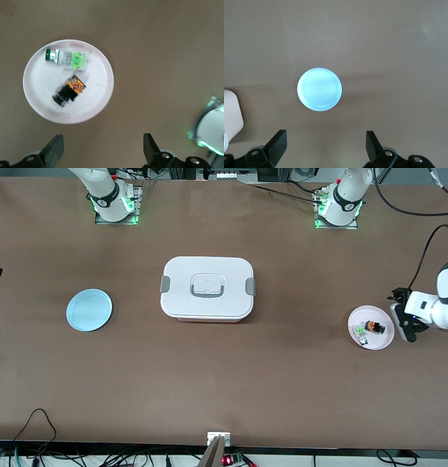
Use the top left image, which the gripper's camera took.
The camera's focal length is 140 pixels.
(1) Find the distance between the pink plate at (102,97) and the camera.
1. 34 centimetres
2. 71 centimetres
3. 150 centimetres
Solution: 1
(2) distance from camera to the orange switch at (69,90)?
1. 59 centimetres
2. 28 centimetres
Solution: 2
(3) Depth of the spot at (12,94) from the viewer?
1. 86 centimetres
2. 48 centimetres
3. 27 centimetres
Solution: 3
(4) Which sits in front relative to the camera, the spot at (162,104) or the spot at (148,146)?
1. the spot at (162,104)
2. the spot at (148,146)
Solution: 2
(5) How far does the orange switch at (69,90) sit from the pink plate at (102,97)?
1. 18 centimetres
2. 9 centimetres
3. 38 centimetres
Solution: 2
(6) Let me know the depth of the spot at (98,98).
1. 34 centimetres
2. 17 centimetres
3. 9 centimetres
4. 5 centimetres
Solution: 1
(7) How far does the camera sit from the spot at (47,106)?
1. 30 centimetres
2. 15 centimetres
Solution: 1
